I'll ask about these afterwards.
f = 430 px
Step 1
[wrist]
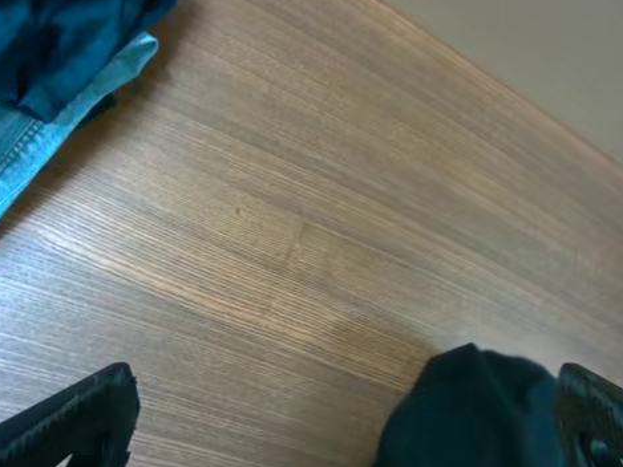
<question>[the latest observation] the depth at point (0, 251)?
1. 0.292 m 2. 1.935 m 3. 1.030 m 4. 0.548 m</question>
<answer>1</answer>
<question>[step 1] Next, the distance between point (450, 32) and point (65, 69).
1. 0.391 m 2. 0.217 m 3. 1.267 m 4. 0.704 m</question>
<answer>1</answer>
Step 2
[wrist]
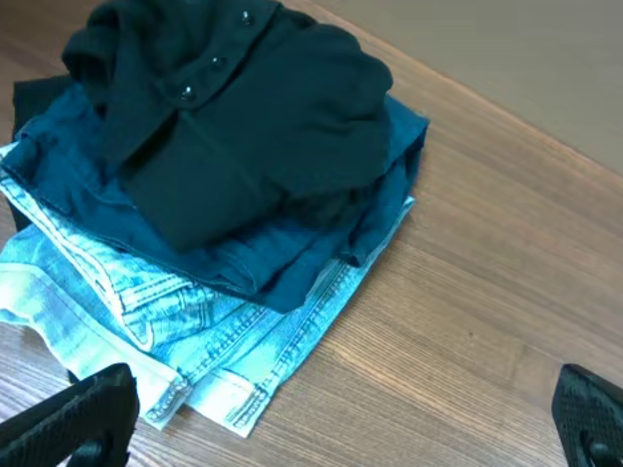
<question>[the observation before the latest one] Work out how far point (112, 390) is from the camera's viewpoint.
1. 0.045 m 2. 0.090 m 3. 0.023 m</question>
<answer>2</answer>
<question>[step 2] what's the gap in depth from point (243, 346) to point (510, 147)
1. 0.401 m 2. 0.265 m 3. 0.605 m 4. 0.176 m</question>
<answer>4</answer>
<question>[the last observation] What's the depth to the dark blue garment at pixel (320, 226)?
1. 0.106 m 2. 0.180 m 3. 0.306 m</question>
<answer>3</answer>
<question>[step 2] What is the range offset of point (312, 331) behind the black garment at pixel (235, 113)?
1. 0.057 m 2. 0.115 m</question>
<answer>1</answer>
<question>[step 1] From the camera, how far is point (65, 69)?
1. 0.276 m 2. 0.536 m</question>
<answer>1</answer>
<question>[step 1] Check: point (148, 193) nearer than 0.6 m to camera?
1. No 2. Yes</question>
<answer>2</answer>
